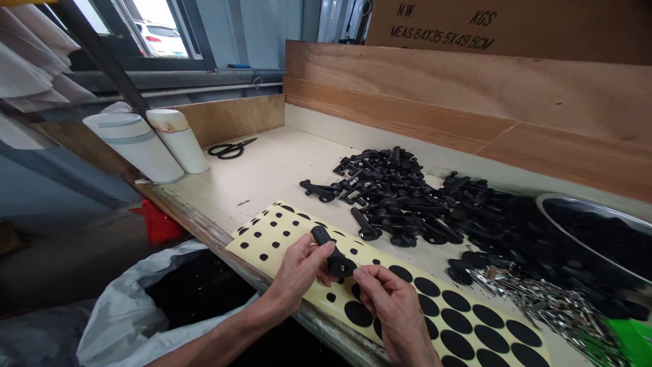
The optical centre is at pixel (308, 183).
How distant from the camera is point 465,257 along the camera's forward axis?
1.009 feet

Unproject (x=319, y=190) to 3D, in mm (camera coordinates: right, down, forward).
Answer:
(27, 23, 388)

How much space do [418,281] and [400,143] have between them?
19.19 inches

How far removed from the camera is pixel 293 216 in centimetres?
33.8

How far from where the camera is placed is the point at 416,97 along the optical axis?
42.3 cm

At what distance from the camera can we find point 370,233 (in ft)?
1.00

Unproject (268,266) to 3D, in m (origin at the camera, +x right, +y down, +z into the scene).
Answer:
(-0.065, 0.178, 0.256)

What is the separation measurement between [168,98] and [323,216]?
2.120ft

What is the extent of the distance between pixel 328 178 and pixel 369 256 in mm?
274

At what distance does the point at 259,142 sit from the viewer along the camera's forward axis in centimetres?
58.9

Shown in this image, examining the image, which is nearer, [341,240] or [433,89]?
[341,240]

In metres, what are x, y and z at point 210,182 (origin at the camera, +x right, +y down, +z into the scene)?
(-0.253, -0.004, 0.411)

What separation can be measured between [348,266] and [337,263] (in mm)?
16

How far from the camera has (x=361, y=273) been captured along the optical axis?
0.21 metres

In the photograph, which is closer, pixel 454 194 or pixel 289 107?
pixel 454 194

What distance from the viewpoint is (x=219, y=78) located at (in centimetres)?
51.8

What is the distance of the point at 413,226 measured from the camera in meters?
0.30

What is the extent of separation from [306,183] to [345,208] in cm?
12.3

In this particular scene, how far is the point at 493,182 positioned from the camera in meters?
0.47

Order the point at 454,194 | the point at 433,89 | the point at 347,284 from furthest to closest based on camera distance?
the point at 454,194
the point at 433,89
the point at 347,284

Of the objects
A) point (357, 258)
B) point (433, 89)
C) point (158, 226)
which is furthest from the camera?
point (158, 226)

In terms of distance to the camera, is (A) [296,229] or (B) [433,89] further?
(B) [433,89]

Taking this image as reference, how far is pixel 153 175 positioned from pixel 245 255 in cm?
33.5
